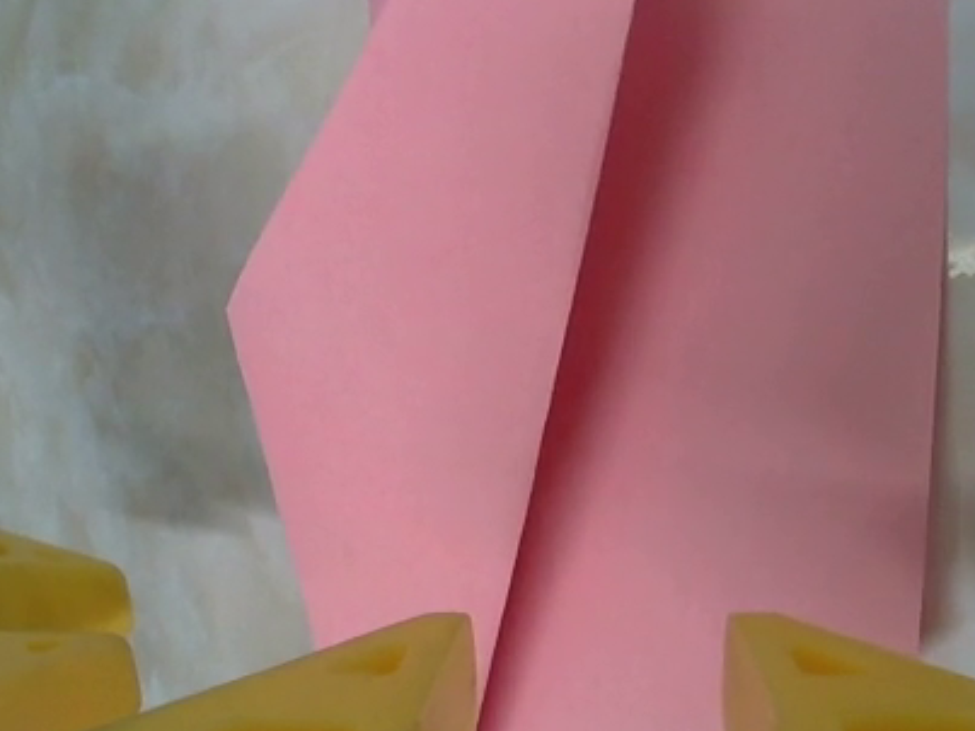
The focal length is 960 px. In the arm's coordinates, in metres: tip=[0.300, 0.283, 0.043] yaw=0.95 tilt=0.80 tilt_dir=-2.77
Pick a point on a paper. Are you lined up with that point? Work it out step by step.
Paper: pixel (736, 439)
Spot straight below the gripper: (775, 571)
Offset right in the image ~ -0.005 m
Offset up in the image ~ 0.016 m
Image right, in the arm's axes = (cos(yaw), sin(yaw)) = (cos(0.95), sin(0.95)) = (0.582, 0.813)
Image up, in the arm's axes = (-sin(yaw), cos(yaw)) = (-0.813, 0.582)
Move = offset right * image right + offset up * image up = -0.005 * (0.582, 0.813) + 0.016 * (-0.813, 0.582) = (-0.016, 0.005) m
New position = tip + move = (0.300, 0.283) + (-0.016, 0.005) = (0.284, 0.288) m
Length of the move = sqrt((-0.016)**2 + 0.005**2) = 0.017 m
Lined up (within 0.02 m)? 0.017 < 0.02, so yes
